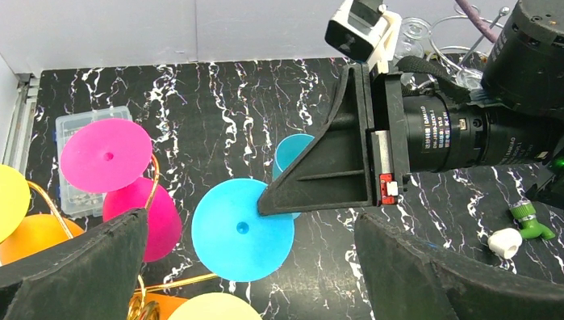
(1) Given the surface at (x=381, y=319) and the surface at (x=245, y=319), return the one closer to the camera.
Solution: The surface at (x=381, y=319).
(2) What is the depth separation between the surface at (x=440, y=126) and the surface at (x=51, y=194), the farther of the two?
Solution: 13.8 inches.
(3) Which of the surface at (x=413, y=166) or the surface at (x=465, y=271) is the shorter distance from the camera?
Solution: The surface at (x=465, y=271).
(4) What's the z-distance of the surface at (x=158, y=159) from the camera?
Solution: 26.2 inches.
